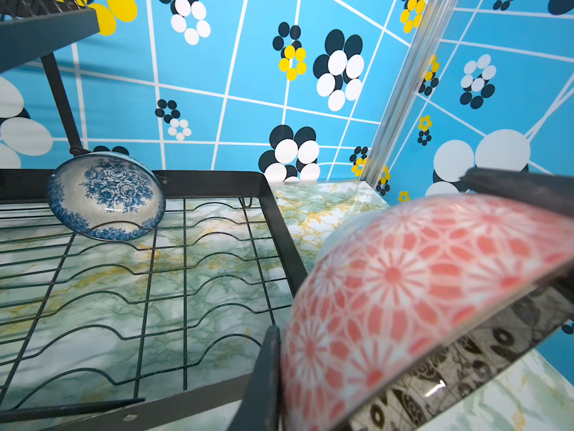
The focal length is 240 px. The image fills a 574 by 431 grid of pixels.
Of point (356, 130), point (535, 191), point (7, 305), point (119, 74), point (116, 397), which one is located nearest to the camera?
point (535, 191)

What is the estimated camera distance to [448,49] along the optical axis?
1.490ft

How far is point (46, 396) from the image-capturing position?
20.7 cm

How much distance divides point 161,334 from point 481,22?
0.651 metres

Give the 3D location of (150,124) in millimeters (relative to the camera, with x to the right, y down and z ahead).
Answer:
(-231, -146, 399)

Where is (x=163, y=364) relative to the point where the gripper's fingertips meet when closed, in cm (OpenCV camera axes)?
(-11.9, 8.8, 14.1)

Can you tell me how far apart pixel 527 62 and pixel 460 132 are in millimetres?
126

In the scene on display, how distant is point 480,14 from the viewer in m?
0.402

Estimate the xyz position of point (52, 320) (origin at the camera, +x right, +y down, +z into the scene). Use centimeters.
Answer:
(-23.5, 9.8, 24.6)

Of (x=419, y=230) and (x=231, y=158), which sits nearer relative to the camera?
(x=419, y=230)

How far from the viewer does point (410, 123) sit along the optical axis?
548mm

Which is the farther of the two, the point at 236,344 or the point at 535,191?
the point at 236,344

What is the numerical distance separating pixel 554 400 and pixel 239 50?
60.8 centimetres

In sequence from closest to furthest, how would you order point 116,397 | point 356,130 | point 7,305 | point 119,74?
point 116,397 < point 7,305 < point 119,74 < point 356,130

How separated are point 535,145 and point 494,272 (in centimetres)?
47.1

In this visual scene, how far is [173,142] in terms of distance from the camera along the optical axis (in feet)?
1.411

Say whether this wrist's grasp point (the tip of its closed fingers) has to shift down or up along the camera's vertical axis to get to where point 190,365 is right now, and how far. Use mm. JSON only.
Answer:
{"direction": "down", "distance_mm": 90}

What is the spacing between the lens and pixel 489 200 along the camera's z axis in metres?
0.069

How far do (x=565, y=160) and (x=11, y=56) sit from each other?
573 mm

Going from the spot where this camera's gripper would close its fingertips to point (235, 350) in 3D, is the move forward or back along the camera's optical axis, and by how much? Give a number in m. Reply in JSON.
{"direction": "forward", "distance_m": 0.164}

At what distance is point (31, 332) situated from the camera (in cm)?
23.6

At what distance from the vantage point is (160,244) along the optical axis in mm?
342

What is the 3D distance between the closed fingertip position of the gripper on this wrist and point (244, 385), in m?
0.125

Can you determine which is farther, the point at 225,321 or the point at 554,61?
the point at 554,61

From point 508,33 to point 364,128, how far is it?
27.1 centimetres

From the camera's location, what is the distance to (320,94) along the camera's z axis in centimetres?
48.0

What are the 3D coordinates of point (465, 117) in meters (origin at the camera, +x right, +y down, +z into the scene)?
(0.335, -0.172, 0.445)
